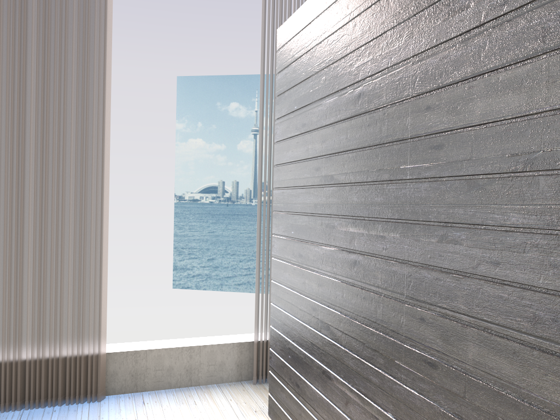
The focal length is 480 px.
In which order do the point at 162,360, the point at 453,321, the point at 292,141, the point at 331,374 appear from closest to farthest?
the point at 453,321 → the point at 331,374 → the point at 292,141 → the point at 162,360

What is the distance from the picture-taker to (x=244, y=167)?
32.7 m

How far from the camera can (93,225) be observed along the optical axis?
2.80 meters

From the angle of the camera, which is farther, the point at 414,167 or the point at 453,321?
the point at 414,167

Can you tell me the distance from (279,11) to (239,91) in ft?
99.9

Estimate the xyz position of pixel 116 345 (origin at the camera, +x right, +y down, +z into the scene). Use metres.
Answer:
(-1.03, 0.86, 3.07)

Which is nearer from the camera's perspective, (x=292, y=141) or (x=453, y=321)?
(x=453, y=321)

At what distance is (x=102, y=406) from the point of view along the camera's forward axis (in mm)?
2774

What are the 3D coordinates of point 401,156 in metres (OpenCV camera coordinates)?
(0.39, -0.17, 1.54)

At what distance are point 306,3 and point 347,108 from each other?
72cm

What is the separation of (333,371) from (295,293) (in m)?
0.49

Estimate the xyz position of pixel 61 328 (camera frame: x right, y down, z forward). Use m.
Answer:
(-1.24, 0.67, 2.75)

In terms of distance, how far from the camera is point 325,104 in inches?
81.5

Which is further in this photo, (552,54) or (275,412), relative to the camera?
(275,412)

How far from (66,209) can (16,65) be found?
2.71 feet

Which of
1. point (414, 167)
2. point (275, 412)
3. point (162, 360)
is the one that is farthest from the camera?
point (162, 360)

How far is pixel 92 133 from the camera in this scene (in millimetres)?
2788

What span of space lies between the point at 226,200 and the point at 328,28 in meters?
31.1

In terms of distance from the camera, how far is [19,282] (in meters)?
2.68

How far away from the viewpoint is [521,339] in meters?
1.09

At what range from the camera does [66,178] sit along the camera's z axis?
276cm

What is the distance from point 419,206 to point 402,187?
109mm

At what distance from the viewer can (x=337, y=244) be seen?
194 centimetres
